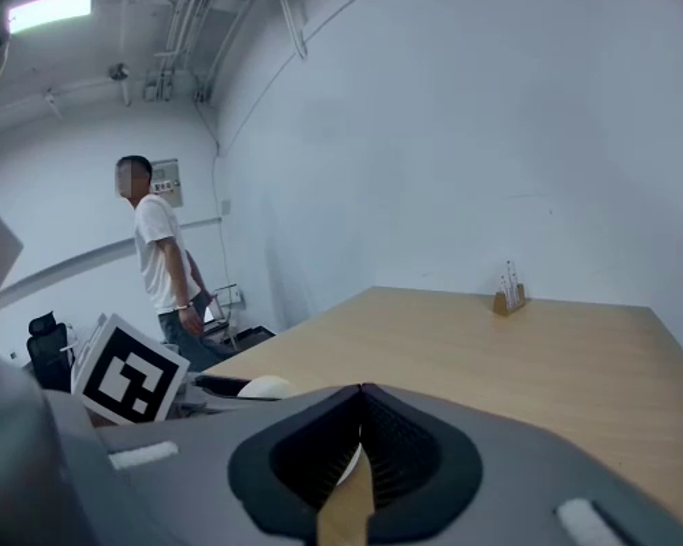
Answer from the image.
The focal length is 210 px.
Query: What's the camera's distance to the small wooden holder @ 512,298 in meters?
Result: approx. 0.420 m
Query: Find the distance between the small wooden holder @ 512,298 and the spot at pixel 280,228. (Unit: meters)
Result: approx. 1.272 m
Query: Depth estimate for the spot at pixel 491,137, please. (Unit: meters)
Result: approx. 0.423 m
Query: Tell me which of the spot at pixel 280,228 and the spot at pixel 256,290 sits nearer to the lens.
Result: the spot at pixel 280,228
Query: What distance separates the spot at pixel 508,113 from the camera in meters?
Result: approx. 0.366 m
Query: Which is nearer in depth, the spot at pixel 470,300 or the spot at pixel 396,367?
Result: the spot at pixel 396,367
